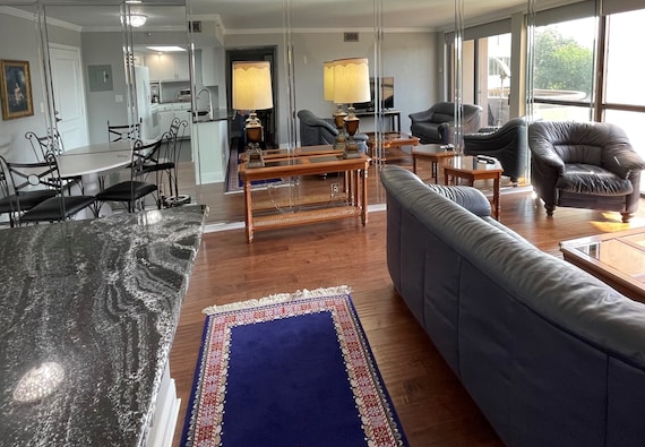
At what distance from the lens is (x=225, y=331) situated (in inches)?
119

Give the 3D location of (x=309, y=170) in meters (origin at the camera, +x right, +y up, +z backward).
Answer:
(-0.12, 0.48, -4.80)

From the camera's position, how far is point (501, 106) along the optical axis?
20.9 feet

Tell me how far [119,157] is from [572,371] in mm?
4622

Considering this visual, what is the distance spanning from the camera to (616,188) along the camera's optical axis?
4786 millimetres

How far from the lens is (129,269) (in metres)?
1.42

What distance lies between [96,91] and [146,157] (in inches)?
53.1

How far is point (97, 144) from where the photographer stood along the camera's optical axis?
5.76 meters

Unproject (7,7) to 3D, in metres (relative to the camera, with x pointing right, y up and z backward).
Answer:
(-3.12, 2.14, -5.28)

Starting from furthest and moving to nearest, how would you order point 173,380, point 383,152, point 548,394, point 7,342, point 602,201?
point 383,152 → point 602,201 → point 173,380 → point 548,394 → point 7,342

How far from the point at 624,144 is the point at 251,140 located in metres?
3.62

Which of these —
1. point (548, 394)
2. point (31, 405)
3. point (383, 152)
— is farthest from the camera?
point (383, 152)

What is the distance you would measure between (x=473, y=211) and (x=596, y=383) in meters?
2.33

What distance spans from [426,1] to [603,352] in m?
5.05

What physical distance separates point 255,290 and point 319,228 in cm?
156

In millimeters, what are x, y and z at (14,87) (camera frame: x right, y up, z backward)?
(-3127, 1377, -5397)

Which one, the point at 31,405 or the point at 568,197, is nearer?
the point at 31,405

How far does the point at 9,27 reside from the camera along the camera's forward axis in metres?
5.28

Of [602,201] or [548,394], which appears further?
[602,201]

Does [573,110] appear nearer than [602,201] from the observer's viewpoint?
No

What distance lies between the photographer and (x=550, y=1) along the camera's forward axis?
6.03 m

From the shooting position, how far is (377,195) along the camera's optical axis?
19.5 feet

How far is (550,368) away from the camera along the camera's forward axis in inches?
60.1
